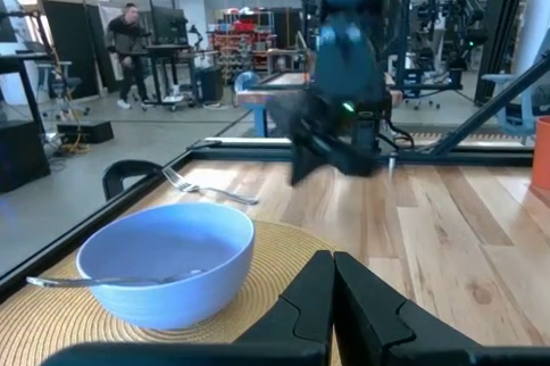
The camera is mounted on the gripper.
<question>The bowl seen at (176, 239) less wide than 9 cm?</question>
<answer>Nope</answer>
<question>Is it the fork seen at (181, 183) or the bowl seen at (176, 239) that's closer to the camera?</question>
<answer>Looks like the bowl.</answer>
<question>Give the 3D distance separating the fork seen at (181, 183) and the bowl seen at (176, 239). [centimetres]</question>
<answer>That's roughly 32.6 cm.</answer>
